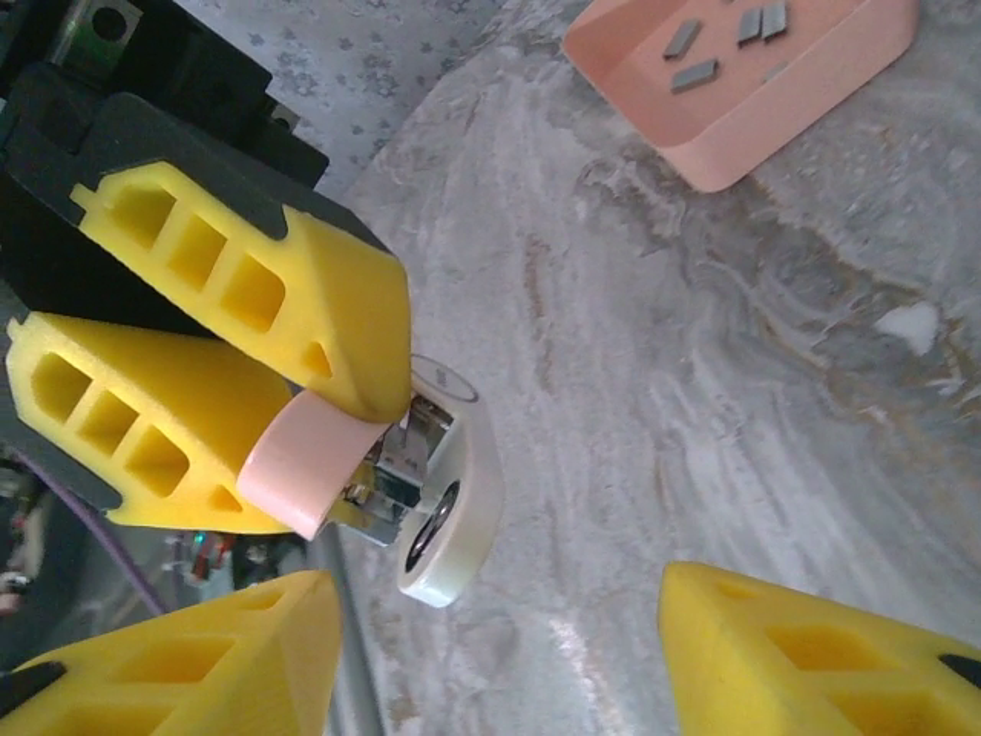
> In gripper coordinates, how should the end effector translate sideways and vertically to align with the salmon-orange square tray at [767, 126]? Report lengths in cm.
right: 12.9 centimeters, up: 5.6 centimeters
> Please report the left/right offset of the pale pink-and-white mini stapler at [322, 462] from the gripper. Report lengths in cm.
left: 2.8 centimeters
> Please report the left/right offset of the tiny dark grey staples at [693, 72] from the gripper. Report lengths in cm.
right: 11.9 centimeters
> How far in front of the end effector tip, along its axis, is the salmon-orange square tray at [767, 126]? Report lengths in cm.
23.1 centimeters
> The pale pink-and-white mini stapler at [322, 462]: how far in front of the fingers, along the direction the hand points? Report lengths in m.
0.010 meters
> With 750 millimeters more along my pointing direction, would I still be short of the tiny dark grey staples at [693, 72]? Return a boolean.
false
